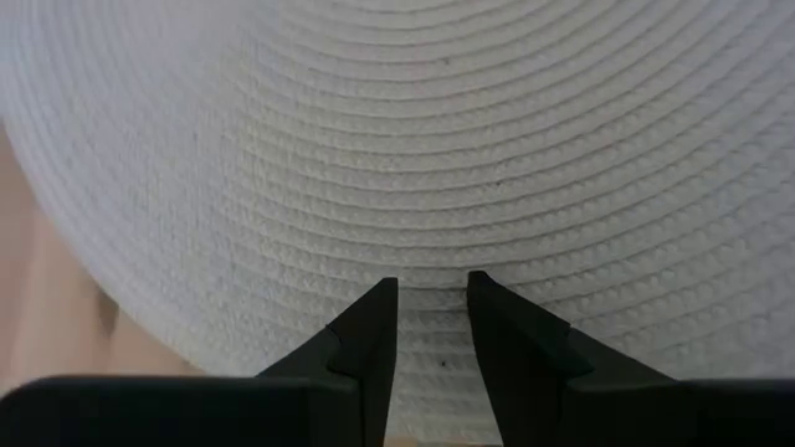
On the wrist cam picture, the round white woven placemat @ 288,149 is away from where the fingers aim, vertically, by 0.036 metres up.
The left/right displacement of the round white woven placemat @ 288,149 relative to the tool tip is 0.044 metres left.
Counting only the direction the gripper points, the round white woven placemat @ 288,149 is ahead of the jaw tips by 0.024 metres.
